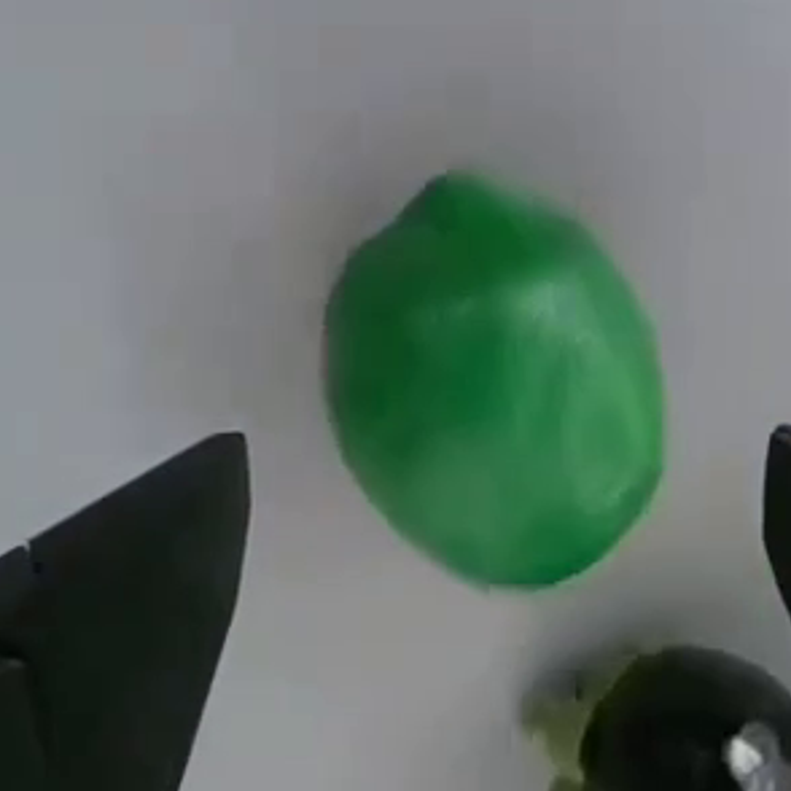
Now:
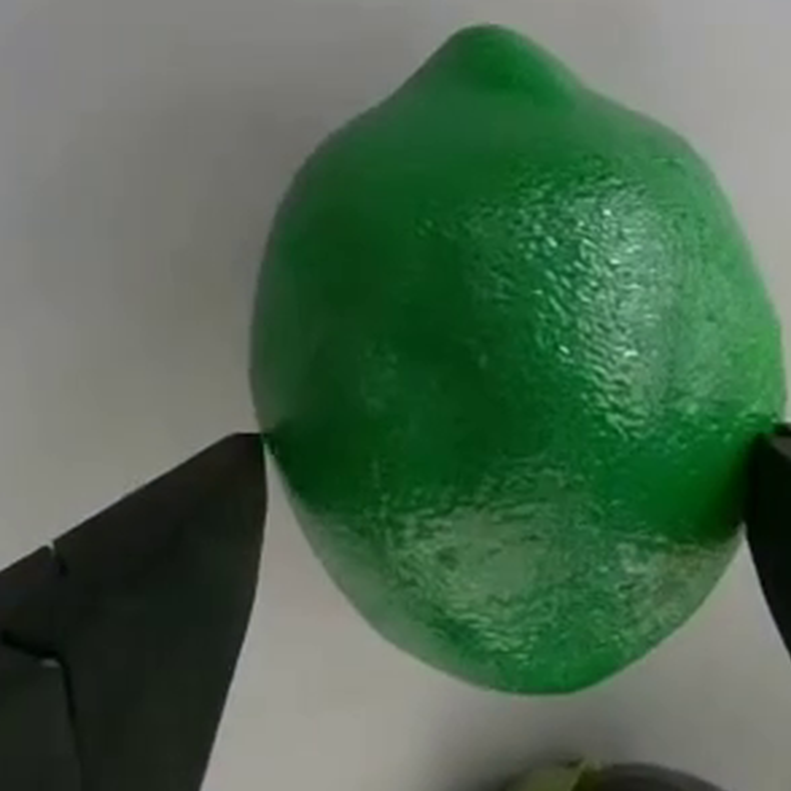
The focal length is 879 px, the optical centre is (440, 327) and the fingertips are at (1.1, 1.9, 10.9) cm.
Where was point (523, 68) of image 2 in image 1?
[468, 212]
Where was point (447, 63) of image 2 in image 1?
[420, 209]
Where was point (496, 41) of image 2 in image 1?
[453, 193]
